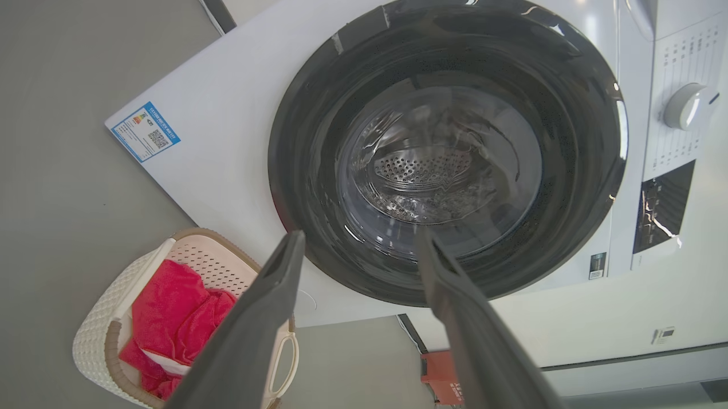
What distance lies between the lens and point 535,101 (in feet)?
1.070

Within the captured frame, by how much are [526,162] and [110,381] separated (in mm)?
570

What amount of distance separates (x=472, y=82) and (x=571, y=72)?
102mm

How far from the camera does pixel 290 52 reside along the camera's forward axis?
0.342m

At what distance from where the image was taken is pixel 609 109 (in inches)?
11.53

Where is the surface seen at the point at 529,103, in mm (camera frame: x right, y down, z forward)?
(199, -122, 332)

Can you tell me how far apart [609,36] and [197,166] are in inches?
23.06

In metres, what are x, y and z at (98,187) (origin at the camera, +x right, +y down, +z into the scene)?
(-0.414, -0.026, 0.420)

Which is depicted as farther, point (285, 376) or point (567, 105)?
point (285, 376)

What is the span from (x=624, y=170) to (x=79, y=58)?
2.746 feet

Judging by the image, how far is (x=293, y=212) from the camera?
45.8 cm

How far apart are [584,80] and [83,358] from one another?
0.666m

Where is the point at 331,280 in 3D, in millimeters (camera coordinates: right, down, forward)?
(-68, 156, 578)

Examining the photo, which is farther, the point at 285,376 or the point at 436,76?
the point at 285,376

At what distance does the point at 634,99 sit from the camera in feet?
1.041

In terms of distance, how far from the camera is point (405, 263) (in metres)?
0.502

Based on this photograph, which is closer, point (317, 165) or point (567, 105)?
point (567, 105)

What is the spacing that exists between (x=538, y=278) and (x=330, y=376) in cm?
61.0

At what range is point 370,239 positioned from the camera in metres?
0.504

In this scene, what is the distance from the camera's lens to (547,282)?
1.609ft

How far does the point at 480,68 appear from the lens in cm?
32.1

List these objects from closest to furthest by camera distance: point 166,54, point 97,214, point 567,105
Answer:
1. point 567,105
2. point 97,214
3. point 166,54

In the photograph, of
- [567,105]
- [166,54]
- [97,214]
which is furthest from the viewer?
[166,54]
